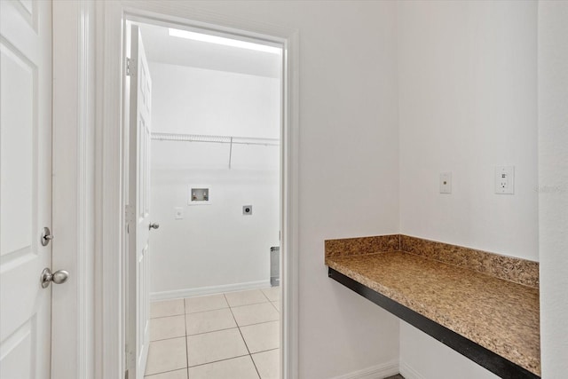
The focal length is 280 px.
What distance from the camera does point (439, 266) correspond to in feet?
4.68

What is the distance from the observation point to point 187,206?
3.09 meters

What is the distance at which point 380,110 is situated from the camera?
175 centimetres

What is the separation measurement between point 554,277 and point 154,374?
6.87 ft

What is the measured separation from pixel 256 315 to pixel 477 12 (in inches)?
106

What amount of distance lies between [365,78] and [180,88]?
2171 mm

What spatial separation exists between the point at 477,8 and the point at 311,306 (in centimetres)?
171

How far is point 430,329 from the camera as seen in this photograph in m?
0.97

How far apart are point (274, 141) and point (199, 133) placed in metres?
0.89

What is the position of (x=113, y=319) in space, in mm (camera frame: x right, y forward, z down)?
(-752, 1234, 570)

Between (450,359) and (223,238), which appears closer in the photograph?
(450,359)

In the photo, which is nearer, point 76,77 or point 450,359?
point 76,77

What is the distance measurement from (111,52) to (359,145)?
134 cm

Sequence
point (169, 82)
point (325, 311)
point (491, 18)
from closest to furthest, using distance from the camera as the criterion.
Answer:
point (491, 18)
point (325, 311)
point (169, 82)

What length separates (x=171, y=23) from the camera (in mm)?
1351

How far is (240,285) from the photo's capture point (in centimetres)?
327

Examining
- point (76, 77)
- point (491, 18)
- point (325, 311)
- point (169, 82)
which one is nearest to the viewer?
point (76, 77)

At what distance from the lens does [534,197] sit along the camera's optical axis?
1.12 meters

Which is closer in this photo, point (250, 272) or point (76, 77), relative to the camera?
point (76, 77)

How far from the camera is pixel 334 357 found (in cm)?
162

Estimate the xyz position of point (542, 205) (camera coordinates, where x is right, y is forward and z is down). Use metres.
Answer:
(0.56, 0.61, 0.03)

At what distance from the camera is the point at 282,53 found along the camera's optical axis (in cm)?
155

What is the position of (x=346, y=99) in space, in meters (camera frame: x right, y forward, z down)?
(0.37, 1.65, -0.53)
